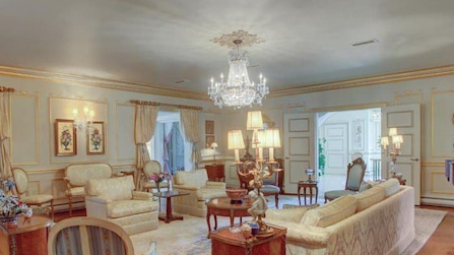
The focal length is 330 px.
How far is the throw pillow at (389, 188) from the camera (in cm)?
383.9
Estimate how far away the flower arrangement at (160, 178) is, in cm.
607.8
